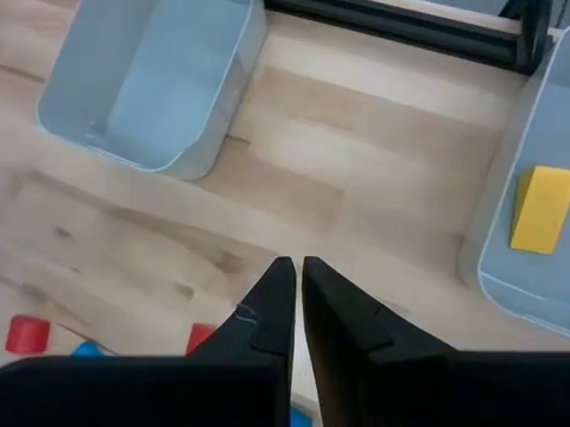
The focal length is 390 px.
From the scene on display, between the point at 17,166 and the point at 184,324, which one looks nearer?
the point at 184,324

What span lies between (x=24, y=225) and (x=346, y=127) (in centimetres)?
33.9

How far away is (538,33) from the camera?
0.29m

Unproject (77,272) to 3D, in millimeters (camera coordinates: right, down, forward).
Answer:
(-204, 58, 369)

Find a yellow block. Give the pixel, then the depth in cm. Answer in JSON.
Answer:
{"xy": [544, 209], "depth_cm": 29.0}

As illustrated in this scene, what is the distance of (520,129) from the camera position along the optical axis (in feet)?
0.83

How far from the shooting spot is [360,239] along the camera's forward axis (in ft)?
1.08

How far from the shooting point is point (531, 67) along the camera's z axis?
30.2 cm

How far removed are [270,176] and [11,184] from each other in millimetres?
281

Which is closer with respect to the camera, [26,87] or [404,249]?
[404,249]

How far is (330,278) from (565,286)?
0.972 feet

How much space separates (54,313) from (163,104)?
0.23m

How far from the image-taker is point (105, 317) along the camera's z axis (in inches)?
14.14

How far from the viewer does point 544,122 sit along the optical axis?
1.035ft

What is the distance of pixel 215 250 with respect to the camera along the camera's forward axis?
1.145ft

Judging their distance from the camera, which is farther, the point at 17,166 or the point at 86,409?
the point at 17,166

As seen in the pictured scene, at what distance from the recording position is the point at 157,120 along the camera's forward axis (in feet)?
1.22

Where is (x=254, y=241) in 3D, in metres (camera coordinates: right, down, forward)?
(-0.027, 0.025, 0.344)
